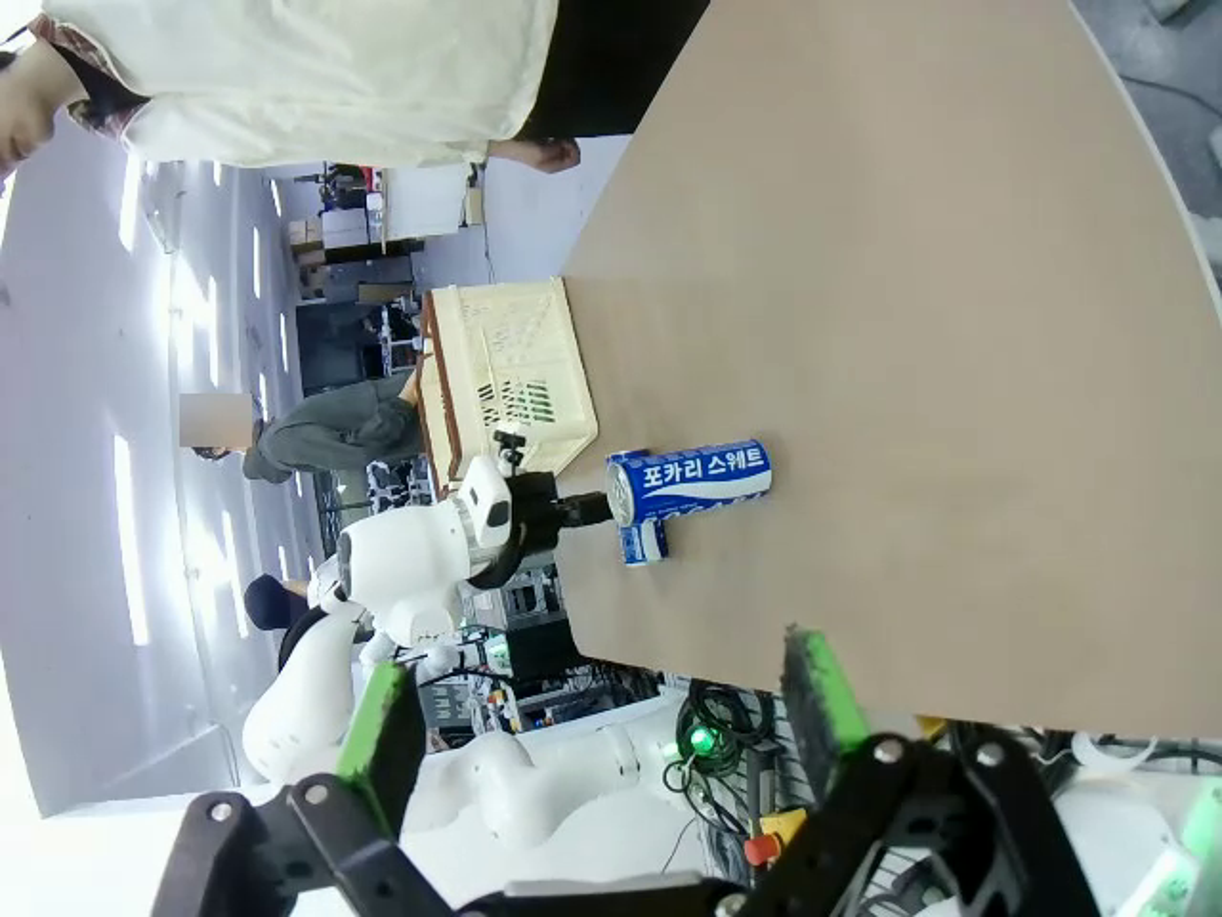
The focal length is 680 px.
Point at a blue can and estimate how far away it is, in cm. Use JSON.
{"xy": [684, 482], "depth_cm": 54.6}
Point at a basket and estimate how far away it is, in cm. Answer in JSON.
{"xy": [506, 371], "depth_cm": 92.8}
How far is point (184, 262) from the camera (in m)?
4.264
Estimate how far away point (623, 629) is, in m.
0.988
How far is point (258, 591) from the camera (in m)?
2.014
